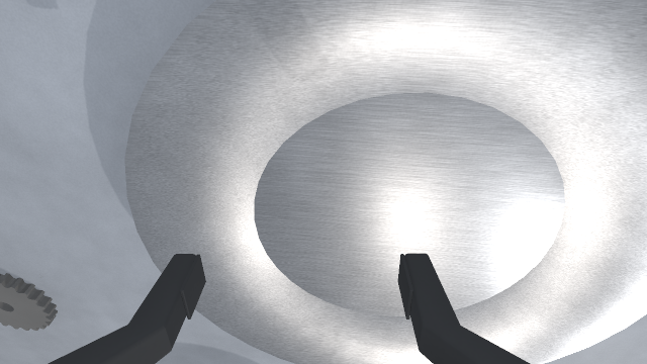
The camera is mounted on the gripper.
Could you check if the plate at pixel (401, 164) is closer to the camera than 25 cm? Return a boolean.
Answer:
True
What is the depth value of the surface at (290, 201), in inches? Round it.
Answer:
6 in
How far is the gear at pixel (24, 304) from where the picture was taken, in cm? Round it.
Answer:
23 cm
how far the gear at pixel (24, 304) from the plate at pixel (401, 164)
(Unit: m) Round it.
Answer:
0.25 m
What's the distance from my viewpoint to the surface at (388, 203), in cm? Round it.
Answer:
16 cm
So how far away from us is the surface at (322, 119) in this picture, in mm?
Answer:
138 mm
